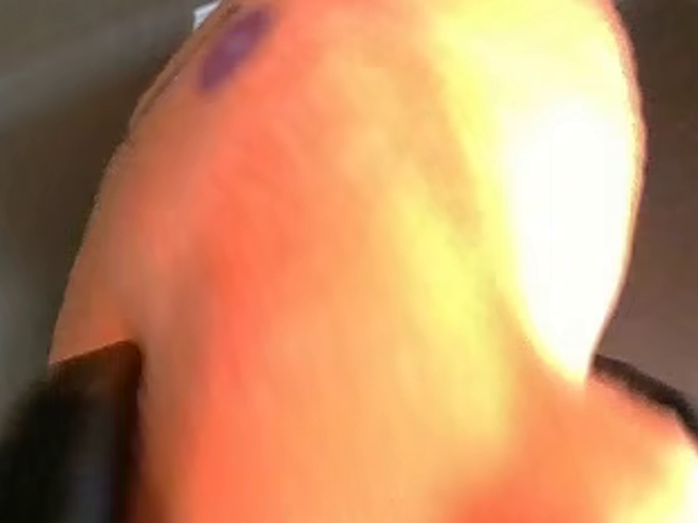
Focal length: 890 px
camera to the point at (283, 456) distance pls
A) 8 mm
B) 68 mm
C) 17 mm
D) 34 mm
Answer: B)
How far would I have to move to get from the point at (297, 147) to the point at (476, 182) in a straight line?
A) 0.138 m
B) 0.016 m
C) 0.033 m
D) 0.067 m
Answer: B)
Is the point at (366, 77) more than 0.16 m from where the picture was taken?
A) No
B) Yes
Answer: A)
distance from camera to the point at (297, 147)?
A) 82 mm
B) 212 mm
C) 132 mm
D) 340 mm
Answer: A)
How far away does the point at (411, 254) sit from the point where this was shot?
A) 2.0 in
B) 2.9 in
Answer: B)
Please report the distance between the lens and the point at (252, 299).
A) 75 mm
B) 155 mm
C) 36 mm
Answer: A)
